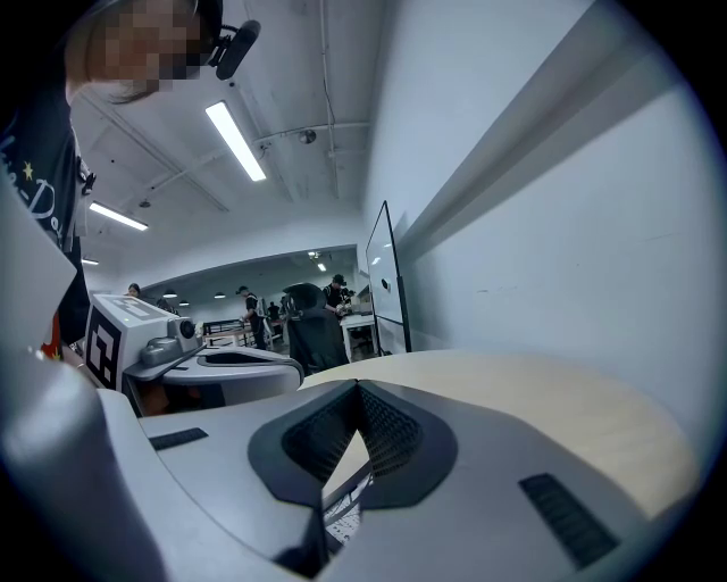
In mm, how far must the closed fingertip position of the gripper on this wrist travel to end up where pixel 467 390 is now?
431

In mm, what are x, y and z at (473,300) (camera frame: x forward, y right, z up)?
(750, 547, -37)

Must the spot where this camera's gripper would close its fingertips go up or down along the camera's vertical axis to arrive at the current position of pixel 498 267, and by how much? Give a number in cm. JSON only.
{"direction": "up", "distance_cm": 15.4}

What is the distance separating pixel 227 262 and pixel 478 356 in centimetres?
370.8

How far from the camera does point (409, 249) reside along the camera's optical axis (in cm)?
145.9

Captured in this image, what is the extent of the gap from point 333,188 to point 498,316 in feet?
9.598

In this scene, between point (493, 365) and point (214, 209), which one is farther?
point (214, 209)

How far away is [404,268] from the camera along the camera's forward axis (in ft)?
5.423

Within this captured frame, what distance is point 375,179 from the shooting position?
5.348 ft

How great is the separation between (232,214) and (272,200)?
834 millimetres

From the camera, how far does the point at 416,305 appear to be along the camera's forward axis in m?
1.499

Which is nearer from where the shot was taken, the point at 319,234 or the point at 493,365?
the point at 493,365

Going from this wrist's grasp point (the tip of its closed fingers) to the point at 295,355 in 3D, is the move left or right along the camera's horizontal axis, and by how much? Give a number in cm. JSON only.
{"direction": "left", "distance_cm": 36.7}

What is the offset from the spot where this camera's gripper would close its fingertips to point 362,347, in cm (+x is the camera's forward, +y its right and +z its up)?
(306.1, 2.7, -98.3)

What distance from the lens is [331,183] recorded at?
246.7cm

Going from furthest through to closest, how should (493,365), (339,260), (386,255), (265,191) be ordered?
(339,260)
(265,191)
(386,255)
(493,365)

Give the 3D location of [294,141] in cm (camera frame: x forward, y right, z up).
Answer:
(153.3, -79.0, 178.7)

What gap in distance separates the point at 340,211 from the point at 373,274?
64.14 inches

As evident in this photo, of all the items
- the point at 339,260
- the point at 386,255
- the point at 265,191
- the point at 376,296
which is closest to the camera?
the point at 386,255

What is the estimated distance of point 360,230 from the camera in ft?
9.399

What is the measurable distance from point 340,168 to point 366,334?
2.792 metres

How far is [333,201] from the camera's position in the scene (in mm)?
2780

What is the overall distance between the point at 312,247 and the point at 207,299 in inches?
130.03

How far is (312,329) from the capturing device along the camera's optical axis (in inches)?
31.81

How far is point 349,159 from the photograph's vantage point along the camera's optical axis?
6.281ft

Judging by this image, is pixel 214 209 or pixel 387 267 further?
pixel 214 209

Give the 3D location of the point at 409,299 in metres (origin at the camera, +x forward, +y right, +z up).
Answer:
(1.645, 0.470, -0.063)
